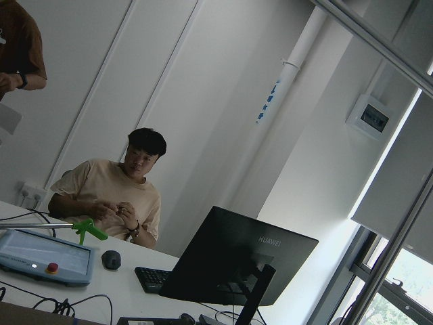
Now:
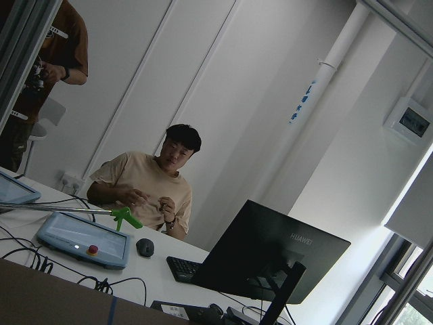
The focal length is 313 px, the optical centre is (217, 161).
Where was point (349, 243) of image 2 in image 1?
[317, 241]
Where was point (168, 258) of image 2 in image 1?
[136, 269]
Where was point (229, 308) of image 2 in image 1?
[201, 316]
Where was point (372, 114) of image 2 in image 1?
[335, 112]
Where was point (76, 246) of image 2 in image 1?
[34, 265]
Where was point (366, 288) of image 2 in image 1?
[337, 281]
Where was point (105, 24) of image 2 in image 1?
[62, 25]
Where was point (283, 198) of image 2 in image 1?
[252, 198]
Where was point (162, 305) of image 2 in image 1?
[129, 321]
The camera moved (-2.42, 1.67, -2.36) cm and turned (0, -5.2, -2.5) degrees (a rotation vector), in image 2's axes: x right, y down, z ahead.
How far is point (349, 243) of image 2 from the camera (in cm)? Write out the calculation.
Match in image 1: (317, 241)
Lens distortion: small
Corrected for the turn = (317, 241) rotated by (0, 5.2, 2.5) degrees = (346, 249)
Disparity in y = 249 - 243 = 6 px, too small to triangulate
Depth ~ 115.0 cm
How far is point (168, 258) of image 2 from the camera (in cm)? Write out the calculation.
Match in image 1: (136, 269)
Lens distortion: small
Corrected for the turn = (136, 269) rotated by (0, 5.2, 2.5) degrees = (161, 264)
Disparity in x = 161 - 168 = -7 px, too small to triangulate
Depth ~ 128.3 cm
